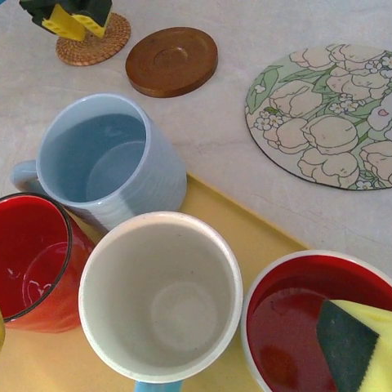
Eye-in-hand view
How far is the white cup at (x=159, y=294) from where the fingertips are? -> The white cup at (x=159, y=294) sits 16.3 centimeters from the gripper's fingertips.
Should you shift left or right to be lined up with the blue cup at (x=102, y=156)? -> The blue cup at (x=102, y=156) lies to the gripper's left.
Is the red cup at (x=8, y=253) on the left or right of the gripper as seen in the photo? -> Measured against the claw, the red cup at (x=8, y=253) lies left.
